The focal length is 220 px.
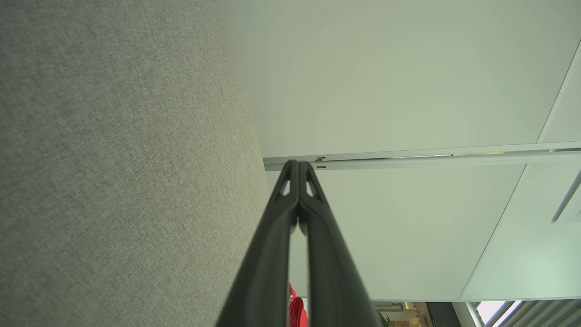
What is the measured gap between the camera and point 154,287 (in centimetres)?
16.5

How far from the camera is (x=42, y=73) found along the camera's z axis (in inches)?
3.94

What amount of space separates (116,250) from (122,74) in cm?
11.3

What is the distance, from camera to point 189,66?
0.215 m

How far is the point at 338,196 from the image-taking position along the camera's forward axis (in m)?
0.882

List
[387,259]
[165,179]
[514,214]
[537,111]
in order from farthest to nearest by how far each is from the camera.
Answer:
[387,259]
[514,214]
[537,111]
[165,179]

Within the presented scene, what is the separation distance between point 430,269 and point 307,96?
0.994 m

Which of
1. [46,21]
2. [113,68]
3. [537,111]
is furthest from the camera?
[537,111]

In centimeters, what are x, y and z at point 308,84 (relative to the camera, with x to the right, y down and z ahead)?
(5.5, -22.6, 66.2)

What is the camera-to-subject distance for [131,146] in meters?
0.149

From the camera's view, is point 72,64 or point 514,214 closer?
point 72,64

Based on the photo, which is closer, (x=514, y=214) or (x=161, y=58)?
(x=161, y=58)

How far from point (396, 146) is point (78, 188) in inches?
30.70

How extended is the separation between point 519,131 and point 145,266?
95.4cm

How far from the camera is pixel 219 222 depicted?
25.8cm

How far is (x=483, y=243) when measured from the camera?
905 millimetres

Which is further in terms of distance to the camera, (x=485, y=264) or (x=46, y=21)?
(x=485, y=264)

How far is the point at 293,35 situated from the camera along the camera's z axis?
593 millimetres

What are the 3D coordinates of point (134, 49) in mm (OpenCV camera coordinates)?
(-109, -78, 152)

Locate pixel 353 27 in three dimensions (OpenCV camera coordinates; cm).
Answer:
(16.3, -34.4, 56.7)

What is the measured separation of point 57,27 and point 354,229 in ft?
3.304

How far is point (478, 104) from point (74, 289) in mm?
871

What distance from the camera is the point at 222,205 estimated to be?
267 millimetres
